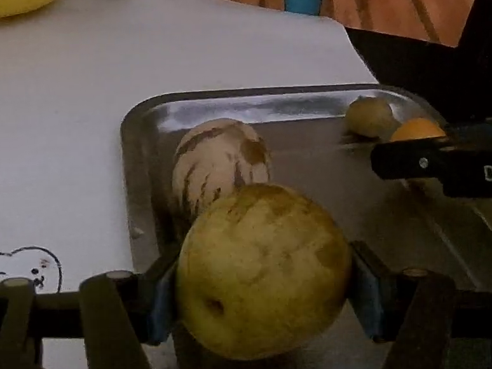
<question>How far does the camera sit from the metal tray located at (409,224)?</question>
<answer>Depth: 24.1 centimeters.</answer>
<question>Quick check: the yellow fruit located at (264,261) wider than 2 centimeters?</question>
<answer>yes</answer>
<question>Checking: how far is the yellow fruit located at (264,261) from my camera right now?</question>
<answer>Roughly 11.5 centimeters from the viewpoint.</answer>
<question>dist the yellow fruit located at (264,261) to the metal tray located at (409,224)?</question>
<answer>It comes to 14.7 centimeters.</answer>
